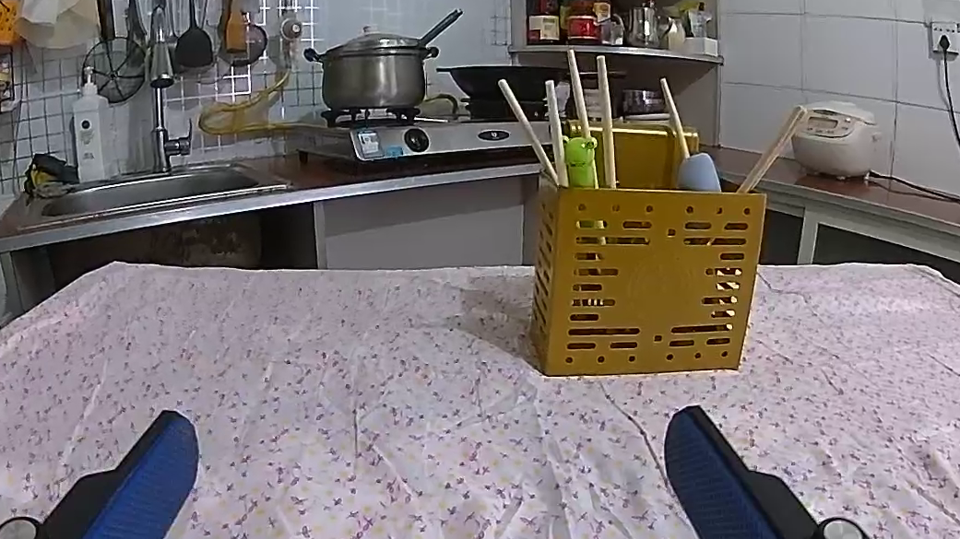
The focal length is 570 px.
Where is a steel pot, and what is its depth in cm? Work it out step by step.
Position in the image: (373, 70)
Edges: (383, 33), (401, 109)
Apparent size = √((401 − 383)² + (109 − 33)²) = 78 px
Physical size ≈ 17.6 cm
Distance = focal length × physical size / apparent size = 570 × 17.6 / 78 = 128.6 cm
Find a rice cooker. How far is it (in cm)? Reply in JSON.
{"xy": [835, 141], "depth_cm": 113.0}
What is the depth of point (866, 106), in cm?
129.3
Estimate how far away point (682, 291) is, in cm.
35.5
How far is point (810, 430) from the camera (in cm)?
28.2
